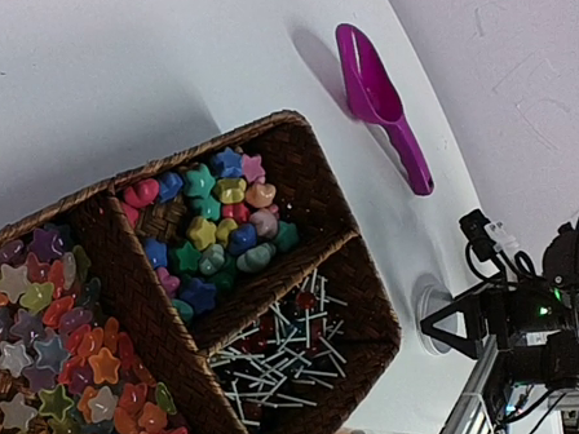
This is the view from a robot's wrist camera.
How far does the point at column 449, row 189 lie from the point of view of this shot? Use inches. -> Close to 24.2 inches.
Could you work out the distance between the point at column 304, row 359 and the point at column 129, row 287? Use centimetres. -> It's about 15.0 centimetres.
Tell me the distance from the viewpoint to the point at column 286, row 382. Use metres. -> Roughly 0.302 metres from the viewpoint.
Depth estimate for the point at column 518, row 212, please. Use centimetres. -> Depth: 69.5 centimetres.
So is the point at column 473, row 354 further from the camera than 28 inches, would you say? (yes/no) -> No
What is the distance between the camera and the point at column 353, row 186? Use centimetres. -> Depth: 44.7 centimetres.
